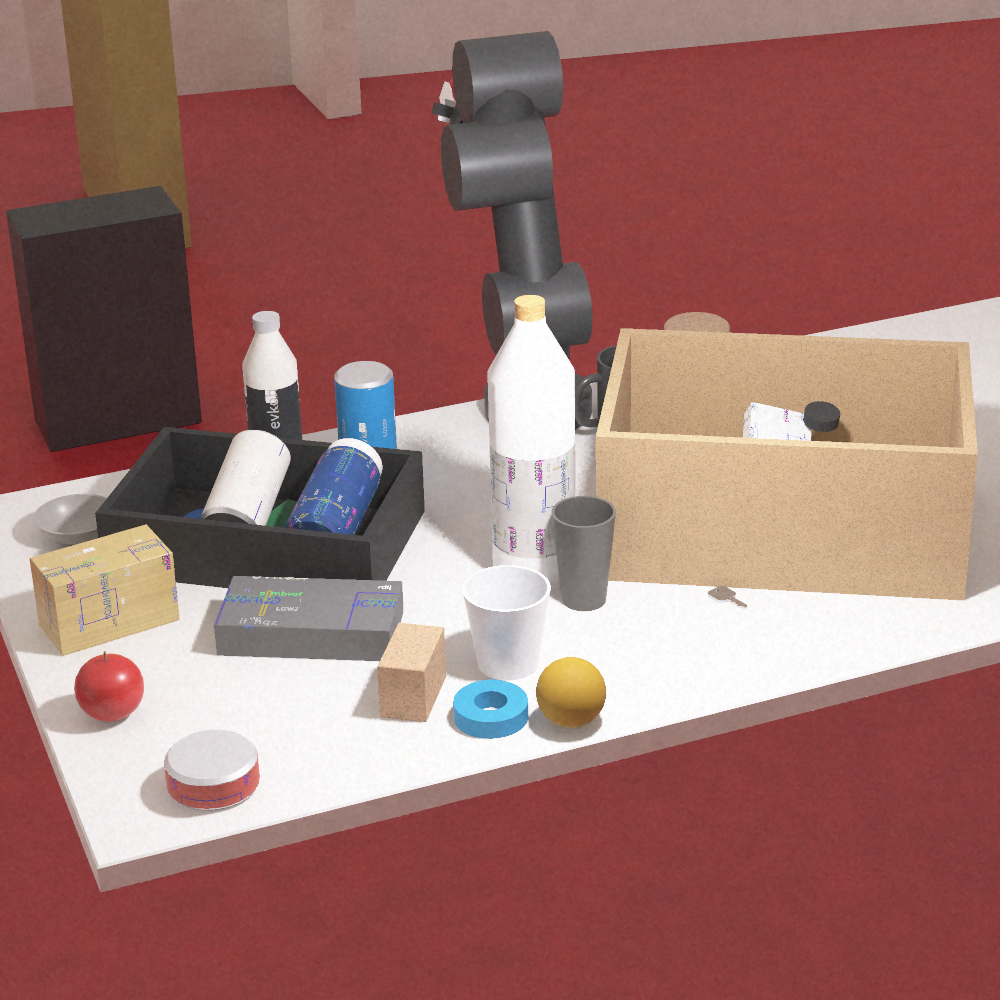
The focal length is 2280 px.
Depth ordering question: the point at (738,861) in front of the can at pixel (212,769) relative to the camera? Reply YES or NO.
NO
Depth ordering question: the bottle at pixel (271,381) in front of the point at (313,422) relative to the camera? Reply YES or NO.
YES
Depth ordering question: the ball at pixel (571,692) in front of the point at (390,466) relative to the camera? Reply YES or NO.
YES
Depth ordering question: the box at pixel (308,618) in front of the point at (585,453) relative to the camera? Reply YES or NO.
YES
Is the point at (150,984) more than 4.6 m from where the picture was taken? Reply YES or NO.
NO
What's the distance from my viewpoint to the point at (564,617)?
2.33 m
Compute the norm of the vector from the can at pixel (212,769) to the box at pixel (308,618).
0.26 m
